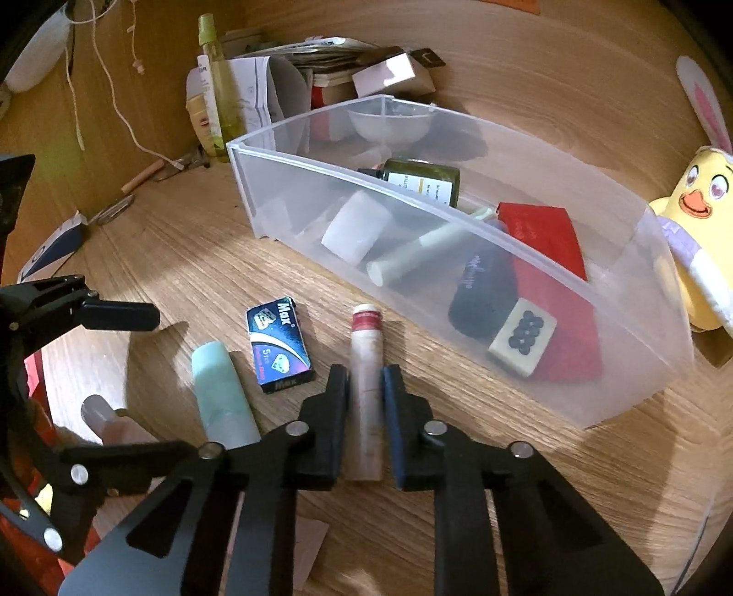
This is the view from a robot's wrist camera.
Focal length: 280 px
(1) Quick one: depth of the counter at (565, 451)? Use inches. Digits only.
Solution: 3.9
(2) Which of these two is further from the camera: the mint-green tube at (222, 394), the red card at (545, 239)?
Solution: red card
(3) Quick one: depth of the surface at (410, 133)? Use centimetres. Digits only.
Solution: 22.4
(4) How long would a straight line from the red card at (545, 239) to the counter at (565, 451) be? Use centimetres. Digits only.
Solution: 12.7
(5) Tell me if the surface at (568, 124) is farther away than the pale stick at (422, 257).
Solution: yes
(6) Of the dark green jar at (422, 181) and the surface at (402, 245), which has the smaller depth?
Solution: surface at (402, 245)
